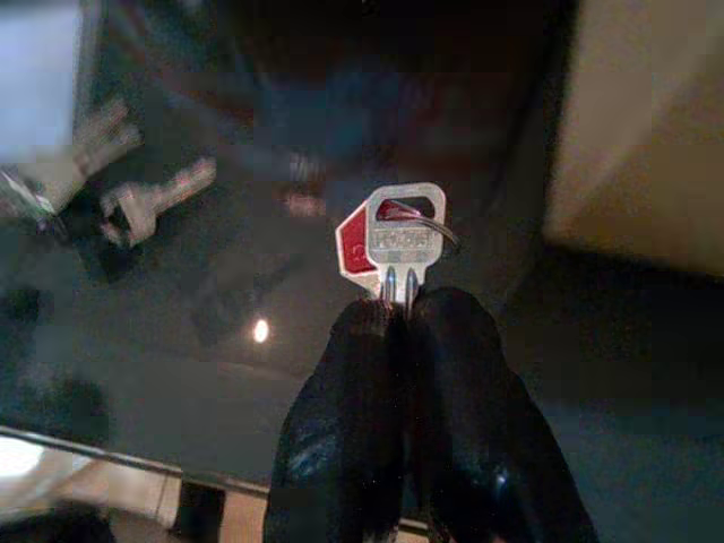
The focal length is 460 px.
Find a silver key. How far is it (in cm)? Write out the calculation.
Location: (397, 243)
Endpoints: (367, 245), (441, 247)
Apparent size = √((441 − 367)² + (247 − 245)²) = 74 px
True size ≈ 1.6 cm
Distance = focal length × true size ÷ apparent size = 460 × 1.6 ÷ 74 = 9.9 cm
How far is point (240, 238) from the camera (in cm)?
15.4
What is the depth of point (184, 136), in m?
0.17
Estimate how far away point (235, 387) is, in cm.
14.0
